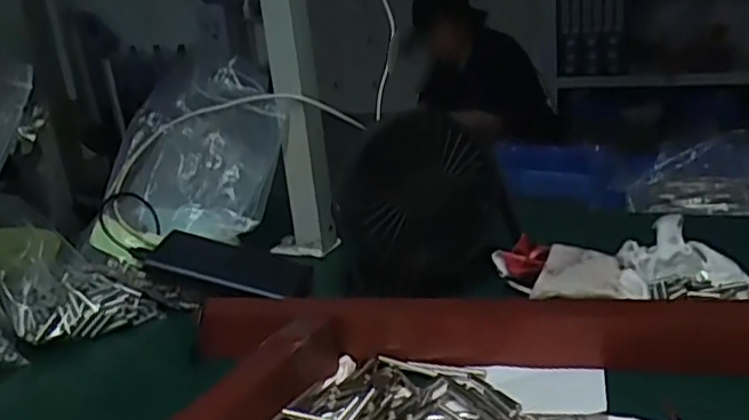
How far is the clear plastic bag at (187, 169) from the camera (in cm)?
65.6
